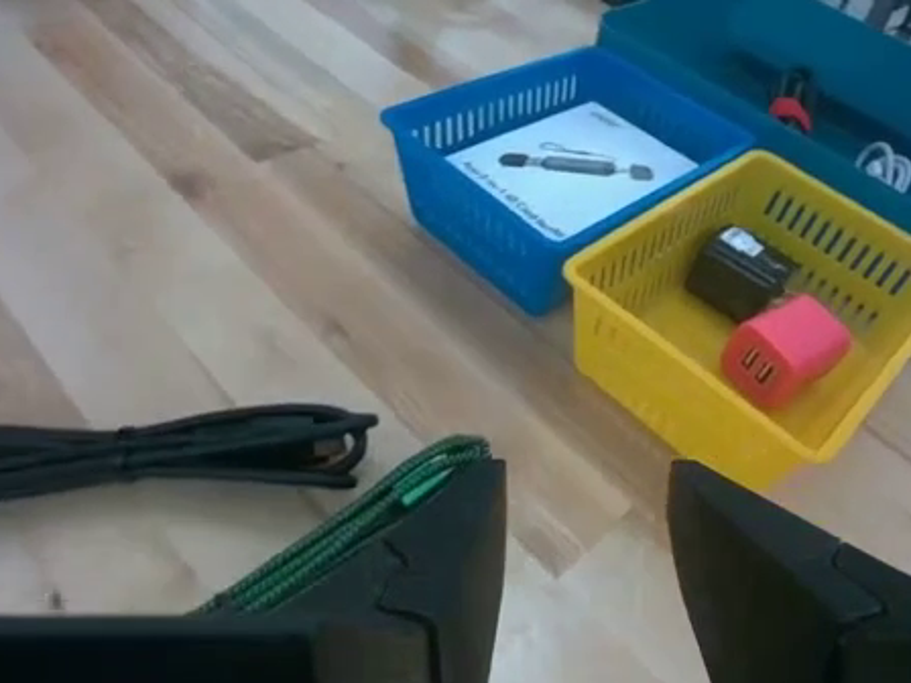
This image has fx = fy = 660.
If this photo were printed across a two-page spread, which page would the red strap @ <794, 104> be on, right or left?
Right

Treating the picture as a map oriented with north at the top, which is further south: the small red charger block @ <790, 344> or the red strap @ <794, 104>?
The small red charger block

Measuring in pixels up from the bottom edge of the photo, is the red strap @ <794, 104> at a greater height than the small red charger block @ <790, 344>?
Yes

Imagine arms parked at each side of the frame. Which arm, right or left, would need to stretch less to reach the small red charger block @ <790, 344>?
Right

